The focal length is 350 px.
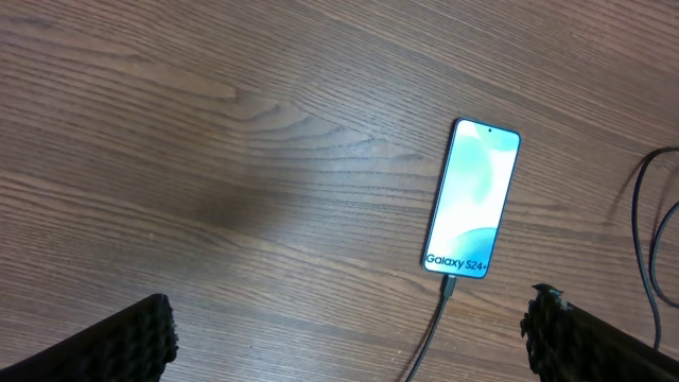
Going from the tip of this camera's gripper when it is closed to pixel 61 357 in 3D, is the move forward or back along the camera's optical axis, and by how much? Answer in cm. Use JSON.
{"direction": "back", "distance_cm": 4.1}

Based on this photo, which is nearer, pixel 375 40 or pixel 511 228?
pixel 375 40

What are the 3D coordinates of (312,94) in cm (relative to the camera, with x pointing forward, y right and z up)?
(31.6, -2.5, 8.9)

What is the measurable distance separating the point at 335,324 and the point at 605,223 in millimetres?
331

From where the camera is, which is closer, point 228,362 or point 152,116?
point 152,116

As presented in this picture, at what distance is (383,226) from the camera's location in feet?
1.133

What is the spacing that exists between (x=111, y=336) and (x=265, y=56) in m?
0.284

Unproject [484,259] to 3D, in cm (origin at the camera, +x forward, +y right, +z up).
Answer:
(36.2, 15.2, -7.1)

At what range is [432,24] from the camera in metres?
0.328

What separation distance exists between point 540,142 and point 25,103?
47.7 cm

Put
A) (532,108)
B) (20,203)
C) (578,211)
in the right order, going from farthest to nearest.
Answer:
(578,211) > (532,108) > (20,203)

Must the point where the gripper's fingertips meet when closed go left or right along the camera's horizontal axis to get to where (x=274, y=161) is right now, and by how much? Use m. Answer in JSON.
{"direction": "left", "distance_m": 0.060}

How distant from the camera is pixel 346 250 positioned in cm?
34.1

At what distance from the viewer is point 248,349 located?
33.4 centimetres

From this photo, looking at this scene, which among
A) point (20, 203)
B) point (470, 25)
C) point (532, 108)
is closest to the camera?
point (20, 203)

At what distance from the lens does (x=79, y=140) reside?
0.284 m

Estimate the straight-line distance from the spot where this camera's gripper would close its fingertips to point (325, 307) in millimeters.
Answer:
262

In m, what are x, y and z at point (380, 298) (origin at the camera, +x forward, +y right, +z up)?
(0.354, 0.041, -0.110)

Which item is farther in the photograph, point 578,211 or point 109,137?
point 578,211

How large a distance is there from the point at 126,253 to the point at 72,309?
0.067 m

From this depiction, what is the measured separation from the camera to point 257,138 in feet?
1.021

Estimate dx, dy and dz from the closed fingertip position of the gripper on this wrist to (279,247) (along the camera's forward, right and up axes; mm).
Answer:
(232, -57, -19)

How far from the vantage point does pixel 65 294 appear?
0.297 meters

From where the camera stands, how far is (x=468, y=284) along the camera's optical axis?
0.372m

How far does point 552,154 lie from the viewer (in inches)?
14.63

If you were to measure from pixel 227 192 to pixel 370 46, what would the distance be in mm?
189

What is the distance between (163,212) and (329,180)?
151mm
